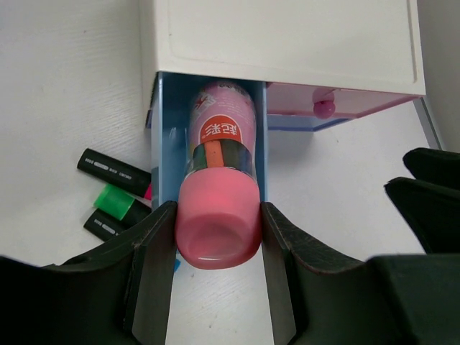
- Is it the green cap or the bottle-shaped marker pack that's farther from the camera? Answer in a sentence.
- Looking at the green cap and the bottle-shaped marker pack, the one further back is the green cap.
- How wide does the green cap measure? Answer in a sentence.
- The width of the green cap is 0.031 m.
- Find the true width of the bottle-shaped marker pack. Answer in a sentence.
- The bottle-shaped marker pack has a width of 0.035 m.
